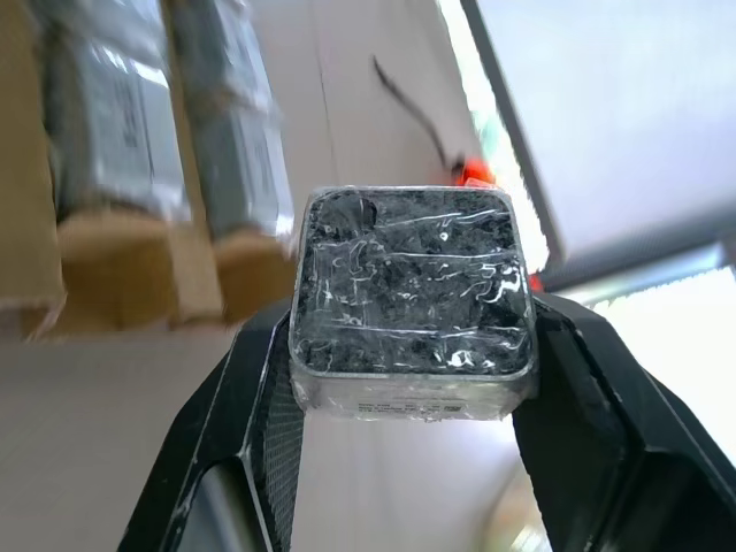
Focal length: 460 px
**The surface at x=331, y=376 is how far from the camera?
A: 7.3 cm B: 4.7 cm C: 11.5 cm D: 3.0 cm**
A

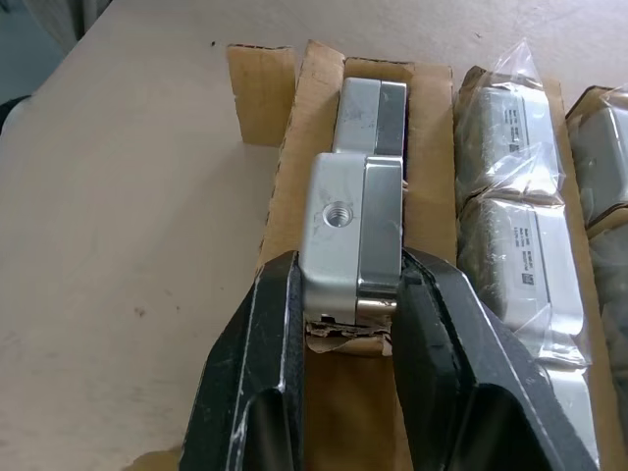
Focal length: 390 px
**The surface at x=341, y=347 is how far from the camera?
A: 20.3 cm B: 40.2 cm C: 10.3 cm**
C

